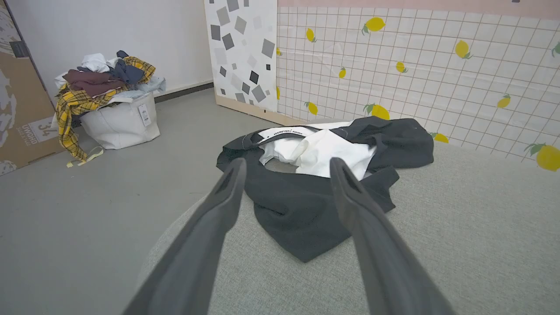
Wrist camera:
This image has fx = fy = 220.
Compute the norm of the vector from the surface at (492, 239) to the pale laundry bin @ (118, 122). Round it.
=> 140 centimetres.
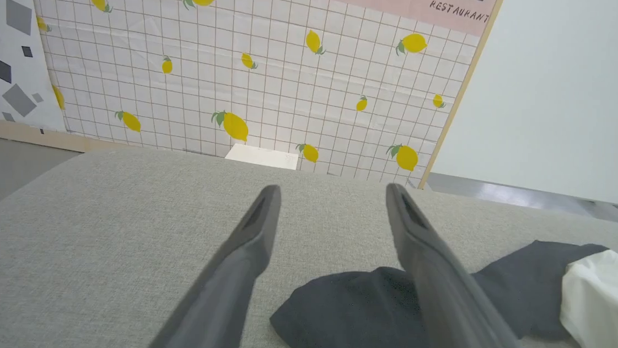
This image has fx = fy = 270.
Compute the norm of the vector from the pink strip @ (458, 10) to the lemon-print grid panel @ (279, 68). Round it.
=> 53 centimetres.
